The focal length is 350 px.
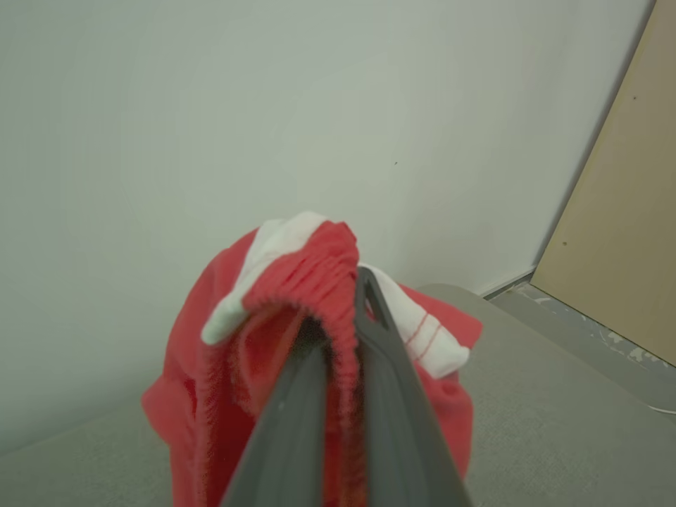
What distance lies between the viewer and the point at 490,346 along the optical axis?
0.52 metres

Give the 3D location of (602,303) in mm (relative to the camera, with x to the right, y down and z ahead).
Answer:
(874, 164, 1093)

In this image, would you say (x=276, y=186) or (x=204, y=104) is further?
(x=276, y=186)

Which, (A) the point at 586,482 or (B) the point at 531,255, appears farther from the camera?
(B) the point at 531,255

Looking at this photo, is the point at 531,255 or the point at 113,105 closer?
the point at 113,105

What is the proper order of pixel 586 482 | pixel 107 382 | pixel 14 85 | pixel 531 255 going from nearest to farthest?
pixel 14 85 → pixel 586 482 → pixel 107 382 → pixel 531 255

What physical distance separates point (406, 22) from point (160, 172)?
40.7cm

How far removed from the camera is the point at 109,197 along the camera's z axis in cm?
39.7

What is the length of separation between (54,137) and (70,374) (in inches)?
11.89

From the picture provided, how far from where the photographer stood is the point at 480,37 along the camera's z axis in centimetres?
60.4

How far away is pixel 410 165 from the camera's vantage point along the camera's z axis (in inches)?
25.60

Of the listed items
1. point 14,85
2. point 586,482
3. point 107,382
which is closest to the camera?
point 14,85

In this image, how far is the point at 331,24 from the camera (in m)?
0.45

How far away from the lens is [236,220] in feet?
1.66

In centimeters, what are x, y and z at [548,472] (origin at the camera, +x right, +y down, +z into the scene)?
(22.9, 23.8, 34.9)

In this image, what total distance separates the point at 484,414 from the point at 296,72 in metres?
0.49

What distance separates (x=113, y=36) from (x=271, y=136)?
19.9cm

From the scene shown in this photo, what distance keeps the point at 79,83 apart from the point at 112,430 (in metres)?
0.35

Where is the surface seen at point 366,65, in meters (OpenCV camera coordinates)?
(0.042, -0.274, 0.508)

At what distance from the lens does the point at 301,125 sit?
0.49 meters

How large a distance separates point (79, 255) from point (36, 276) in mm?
47

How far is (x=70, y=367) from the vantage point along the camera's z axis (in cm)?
44.0

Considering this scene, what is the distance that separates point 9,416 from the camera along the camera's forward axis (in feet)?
1.34
